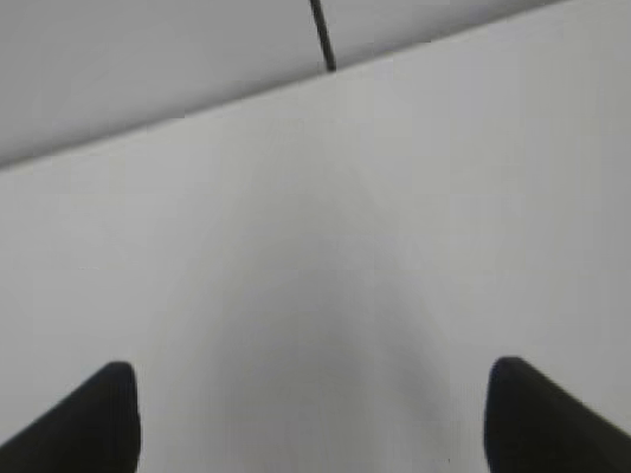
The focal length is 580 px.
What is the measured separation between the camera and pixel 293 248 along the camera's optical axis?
37.2cm

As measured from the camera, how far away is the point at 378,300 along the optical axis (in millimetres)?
337

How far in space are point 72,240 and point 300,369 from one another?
0.712 ft

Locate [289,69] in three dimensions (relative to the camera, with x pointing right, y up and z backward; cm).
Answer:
(-2.0, 13.1, -45.5)

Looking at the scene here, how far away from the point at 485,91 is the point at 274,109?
153 mm

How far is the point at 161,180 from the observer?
17.36 inches

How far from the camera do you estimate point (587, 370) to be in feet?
0.94

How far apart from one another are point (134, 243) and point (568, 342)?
28.8 centimetres

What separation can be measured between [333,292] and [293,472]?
0.333 feet

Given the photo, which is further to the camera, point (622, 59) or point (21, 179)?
point (21, 179)

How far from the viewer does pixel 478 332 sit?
0.31 metres

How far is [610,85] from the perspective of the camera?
0.36 meters

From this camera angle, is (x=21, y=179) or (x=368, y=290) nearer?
(x=368, y=290)

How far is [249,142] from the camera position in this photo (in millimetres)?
430

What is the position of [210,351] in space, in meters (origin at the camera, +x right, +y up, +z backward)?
(-0.064, -0.070, -0.355)

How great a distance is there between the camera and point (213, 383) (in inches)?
13.55

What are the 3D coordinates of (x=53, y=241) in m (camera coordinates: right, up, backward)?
(-0.201, -0.004, -0.443)

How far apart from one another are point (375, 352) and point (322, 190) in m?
0.12

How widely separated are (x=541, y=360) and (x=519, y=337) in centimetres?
1.5

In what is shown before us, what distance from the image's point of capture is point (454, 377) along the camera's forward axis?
0.30 metres
